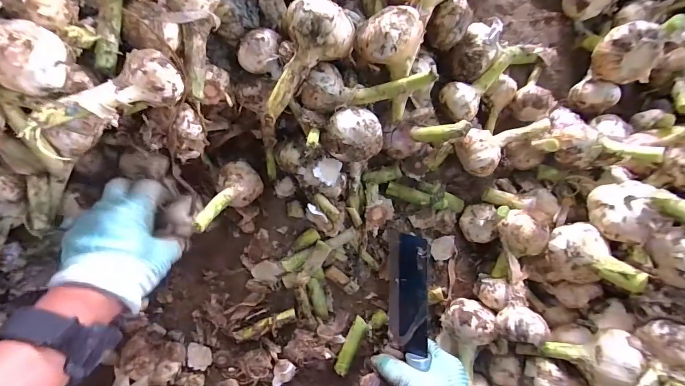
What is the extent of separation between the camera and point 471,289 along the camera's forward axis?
0.42m

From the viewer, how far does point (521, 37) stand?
447 millimetres

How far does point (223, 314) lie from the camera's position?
0.40 metres

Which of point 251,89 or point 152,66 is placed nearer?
point 152,66

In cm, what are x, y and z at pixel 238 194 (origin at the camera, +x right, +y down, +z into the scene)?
(-10.7, 0.1, 36.1)

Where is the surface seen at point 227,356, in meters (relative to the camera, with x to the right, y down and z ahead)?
(-0.133, 0.188, 0.400)

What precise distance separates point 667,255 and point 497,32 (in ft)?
0.88

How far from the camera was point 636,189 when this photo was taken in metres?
0.33

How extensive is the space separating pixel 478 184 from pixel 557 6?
258mm

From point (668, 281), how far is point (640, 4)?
0.34 m

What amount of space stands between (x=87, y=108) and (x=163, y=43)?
8.3 cm

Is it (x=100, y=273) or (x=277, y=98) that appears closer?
(x=100, y=273)

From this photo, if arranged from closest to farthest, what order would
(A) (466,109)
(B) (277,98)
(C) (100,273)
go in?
(C) (100,273), (B) (277,98), (A) (466,109)

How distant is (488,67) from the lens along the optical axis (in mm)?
397

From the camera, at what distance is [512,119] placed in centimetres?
44.6

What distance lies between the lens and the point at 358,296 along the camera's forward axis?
16.53 inches

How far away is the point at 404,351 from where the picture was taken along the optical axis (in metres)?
0.37

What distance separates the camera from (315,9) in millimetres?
302

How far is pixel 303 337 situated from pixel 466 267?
0.702ft

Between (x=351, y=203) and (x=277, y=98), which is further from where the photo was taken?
(x=351, y=203)

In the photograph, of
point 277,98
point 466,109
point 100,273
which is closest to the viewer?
point 100,273

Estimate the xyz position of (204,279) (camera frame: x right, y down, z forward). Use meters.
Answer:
(-0.159, 0.100, 0.403)

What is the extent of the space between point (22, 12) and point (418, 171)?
0.38 m
